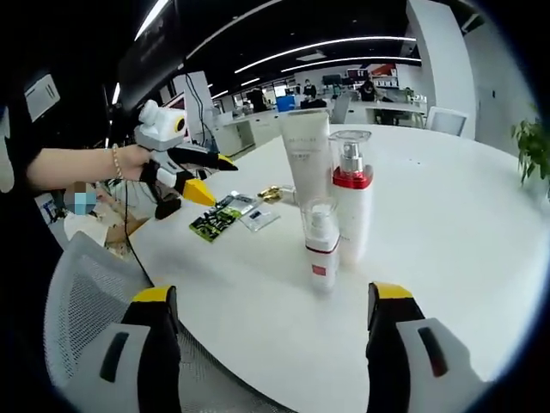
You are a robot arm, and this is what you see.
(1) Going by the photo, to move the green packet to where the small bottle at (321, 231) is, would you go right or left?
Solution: right
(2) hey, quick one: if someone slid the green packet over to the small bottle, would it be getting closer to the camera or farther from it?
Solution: closer
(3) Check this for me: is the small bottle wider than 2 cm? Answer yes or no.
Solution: yes
